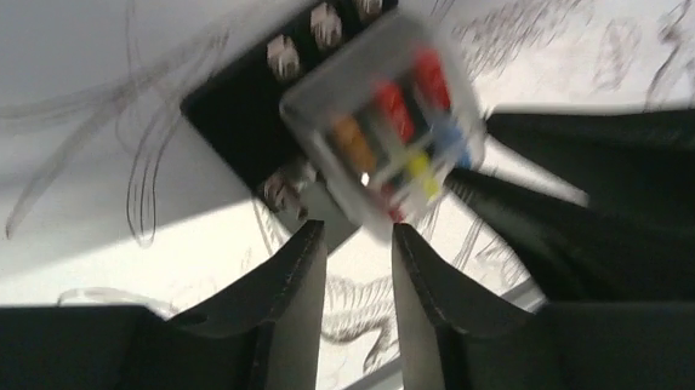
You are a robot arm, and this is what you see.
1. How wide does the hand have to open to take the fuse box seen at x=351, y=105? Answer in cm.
7.4 cm
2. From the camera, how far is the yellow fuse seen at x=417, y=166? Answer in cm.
14.6 cm
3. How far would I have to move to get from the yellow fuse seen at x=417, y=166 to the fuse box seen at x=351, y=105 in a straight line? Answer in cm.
3.2 cm
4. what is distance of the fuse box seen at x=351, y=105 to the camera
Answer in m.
0.126 m
